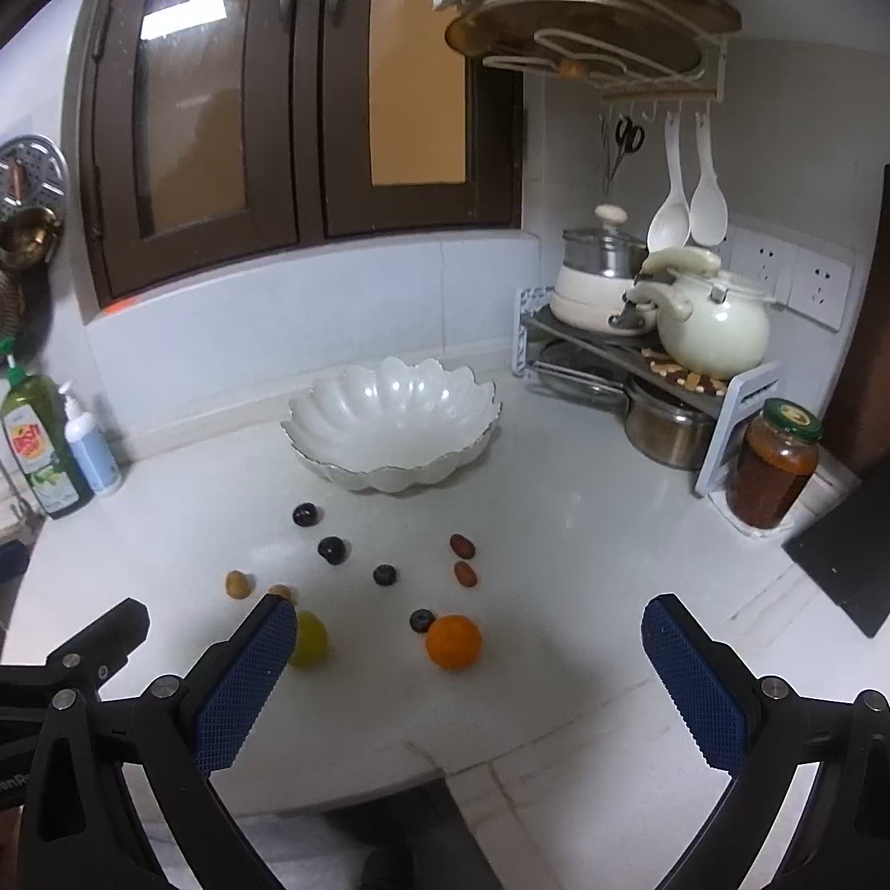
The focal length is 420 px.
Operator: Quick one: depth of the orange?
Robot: Around 30.9 centimetres.
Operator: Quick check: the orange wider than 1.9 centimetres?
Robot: Yes.
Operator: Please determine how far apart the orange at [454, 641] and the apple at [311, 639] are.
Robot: Around 11.4 centimetres.
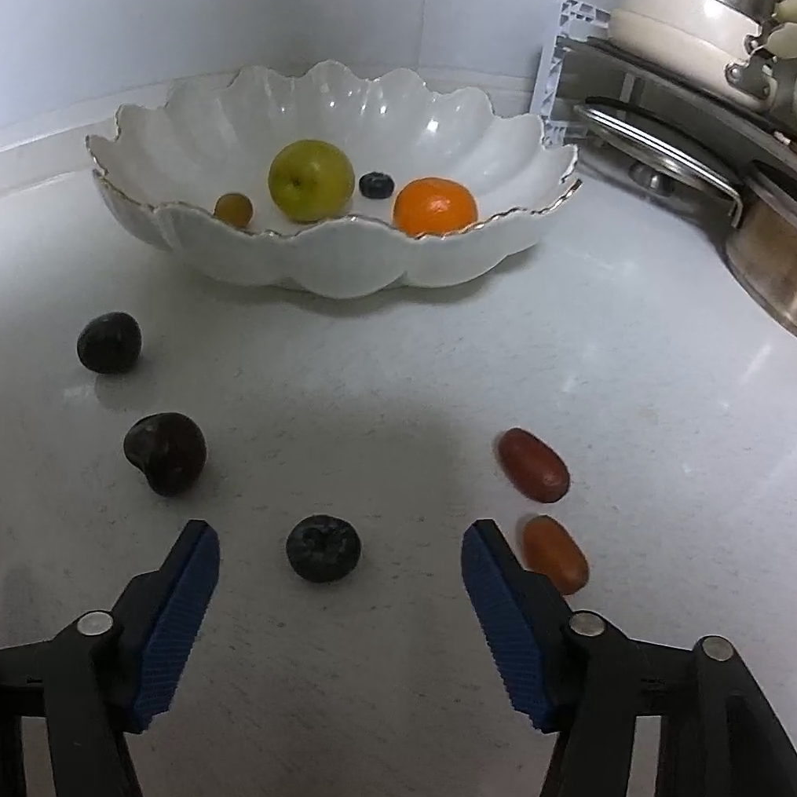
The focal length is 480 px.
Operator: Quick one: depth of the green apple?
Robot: Around 23.9 centimetres.
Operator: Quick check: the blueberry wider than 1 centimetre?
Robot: Yes.
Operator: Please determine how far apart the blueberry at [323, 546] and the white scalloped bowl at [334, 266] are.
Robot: Around 10.1 centimetres.
